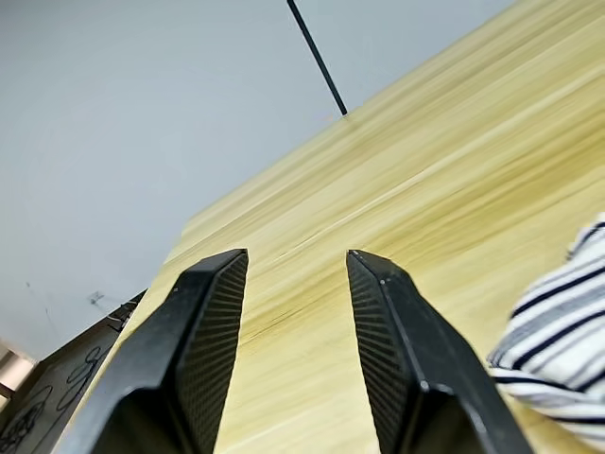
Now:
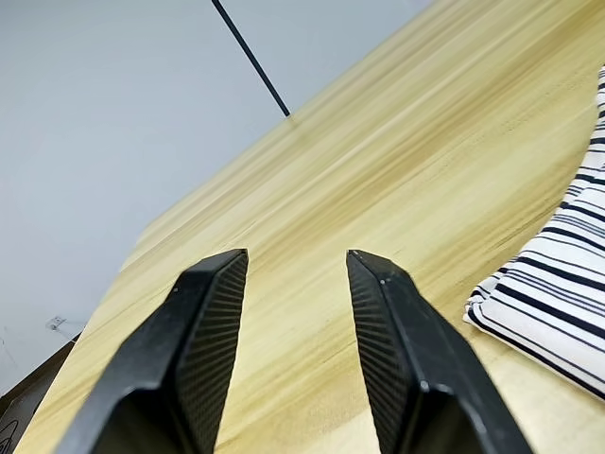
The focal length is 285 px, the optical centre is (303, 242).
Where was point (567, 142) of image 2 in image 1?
out of view
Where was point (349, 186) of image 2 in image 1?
[437, 206]
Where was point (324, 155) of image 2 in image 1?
[397, 164]
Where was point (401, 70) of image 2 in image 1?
[490, 72]
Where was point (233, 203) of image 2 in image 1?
[287, 206]
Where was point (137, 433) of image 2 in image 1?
on the gripper
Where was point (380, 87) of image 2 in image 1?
[463, 90]
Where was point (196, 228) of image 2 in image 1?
[245, 228]
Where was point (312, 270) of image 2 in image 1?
hidden
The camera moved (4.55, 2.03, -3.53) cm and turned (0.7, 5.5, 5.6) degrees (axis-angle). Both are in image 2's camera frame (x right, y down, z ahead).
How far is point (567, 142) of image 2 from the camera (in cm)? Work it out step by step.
Same point in image 1: out of view, so can't triangulate
Depth by eye ≈ 18.9 cm
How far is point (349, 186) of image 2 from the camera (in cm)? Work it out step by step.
Same point in image 1: (437, 206)
Lens distortion: small
With the camera's turn undone = (437, 206) rotated by (-0.7, -5.5, -5.6) degrees = (401, 200)
Shift in x = 401 - 349 = 52 px
Pixels from centre = 401 - 303 = 98 px
Depth = (focal length × move right - pixels from centre × move ahead) / shift = (285 × 4.55 - 98 × (-3.53)) / 52 = (1296.75 - (-345.94)) / 52 = 1642.69 / 52 = 31.6 cm
